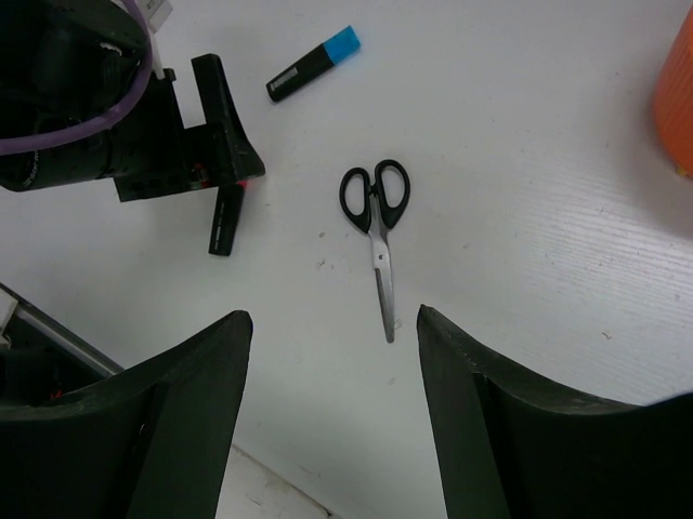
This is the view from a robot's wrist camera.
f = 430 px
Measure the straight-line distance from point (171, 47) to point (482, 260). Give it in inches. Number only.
18.0
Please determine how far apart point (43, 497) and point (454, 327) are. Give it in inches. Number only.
3.8
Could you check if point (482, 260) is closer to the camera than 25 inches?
yep
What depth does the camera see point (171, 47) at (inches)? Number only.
20.6
